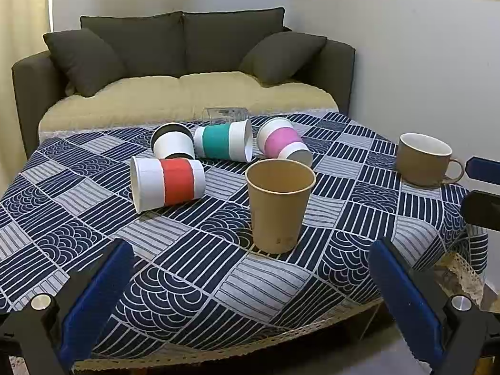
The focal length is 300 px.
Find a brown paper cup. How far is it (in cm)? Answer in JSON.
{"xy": [279, 205], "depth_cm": 27.3}
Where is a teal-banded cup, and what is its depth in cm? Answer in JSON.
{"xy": [224, 140], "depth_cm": 48.1}
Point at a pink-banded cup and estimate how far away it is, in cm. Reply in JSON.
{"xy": [283, 141], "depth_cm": 46.6}
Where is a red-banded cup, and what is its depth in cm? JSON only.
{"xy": [167, 183], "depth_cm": 35.2}
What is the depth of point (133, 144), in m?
0.57
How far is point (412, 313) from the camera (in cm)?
7.3
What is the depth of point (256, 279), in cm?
27.7
